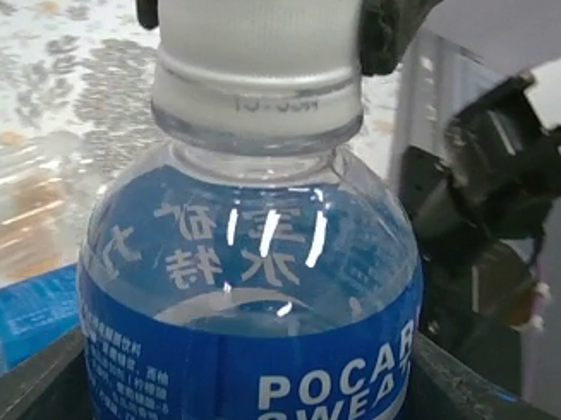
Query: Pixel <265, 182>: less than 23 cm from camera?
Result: Yes
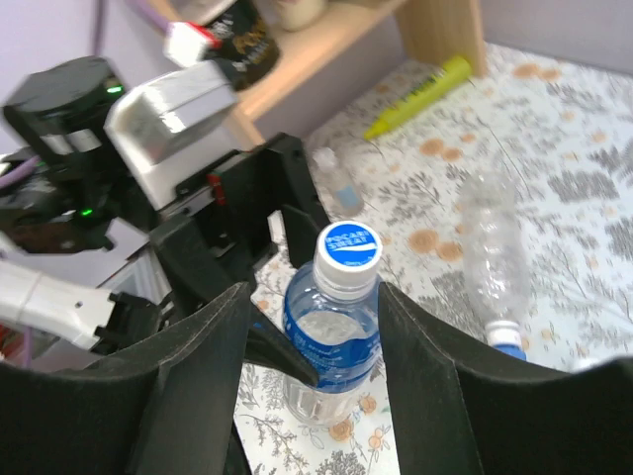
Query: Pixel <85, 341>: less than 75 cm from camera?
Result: Yes
